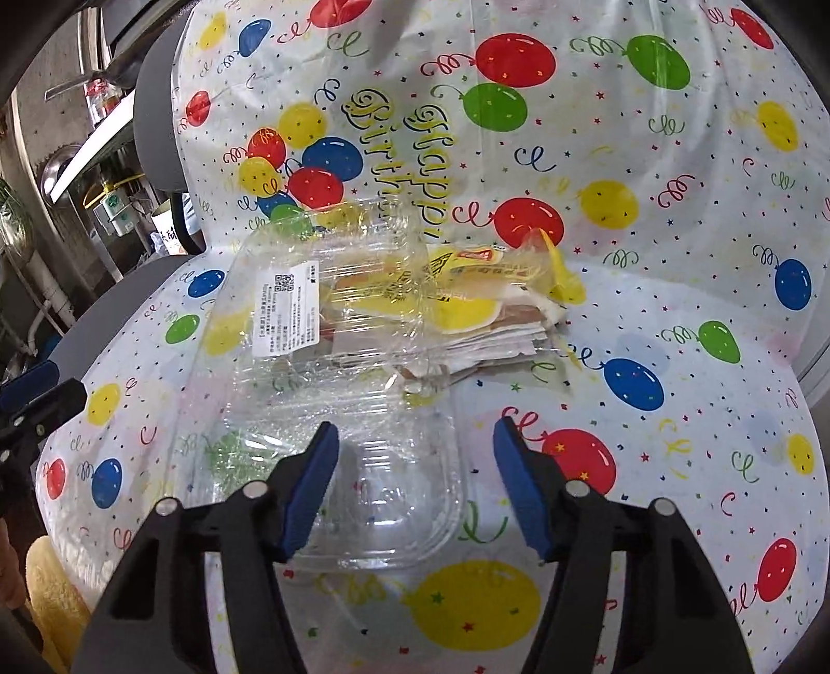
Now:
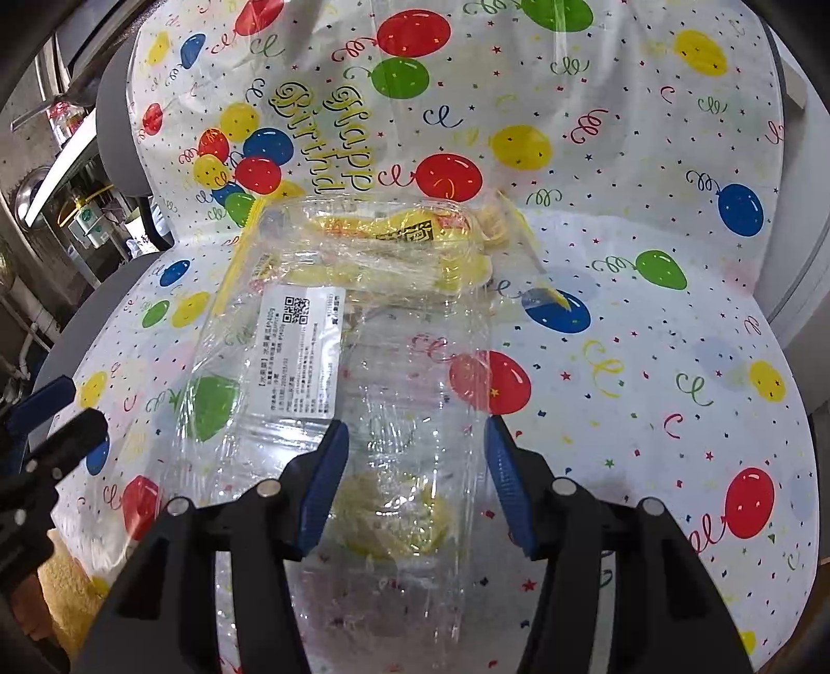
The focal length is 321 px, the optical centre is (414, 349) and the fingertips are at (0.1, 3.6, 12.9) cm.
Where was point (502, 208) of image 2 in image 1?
[580, 264]
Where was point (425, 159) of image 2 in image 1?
[507, 201]
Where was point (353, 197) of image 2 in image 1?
[422, 229]
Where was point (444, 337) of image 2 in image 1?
[534, 411]
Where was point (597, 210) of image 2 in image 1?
[669, 276]
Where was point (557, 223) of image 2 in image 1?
[631, 287]
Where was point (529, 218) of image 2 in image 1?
[604, 278]
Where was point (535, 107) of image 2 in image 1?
[629, 163]
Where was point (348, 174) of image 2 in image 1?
[420, 204]
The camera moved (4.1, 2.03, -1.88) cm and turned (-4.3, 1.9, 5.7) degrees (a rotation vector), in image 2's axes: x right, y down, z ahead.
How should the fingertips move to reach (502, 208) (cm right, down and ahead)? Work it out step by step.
Same point in image 1: (580, 264)
Lens distortion: too large to triangulate
Depth by eye ~ 23.6 cm
Right of the camera ~ 7.2 cm
Down from the camera ~ -11.5 cm
From the fingertips = (right, down, depth) - fingertips = (7.2, -11.5, 23.6) - (0.1, 3.6, 12.9) = (7.1, -15.1, 10.7) cm
Would closing now pinch that exact spot? no
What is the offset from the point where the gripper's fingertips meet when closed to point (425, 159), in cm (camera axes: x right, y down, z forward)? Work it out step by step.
Same point in image 1: (507, 201)
Lens distortion: too large to triangulate
Depth by eye ~ 22.1 cm
Right of the camera ~ 0.8 cm
Down from the camera ~ -15.0 cm
From the fingertips = (right, down, depth) - fingertips = (0.8, -15.0, 22.1) - (0.1, 3.6, 12.9) = (0.7, -18.6, 9.2) cm
Would closing now pinch that exact spot? no
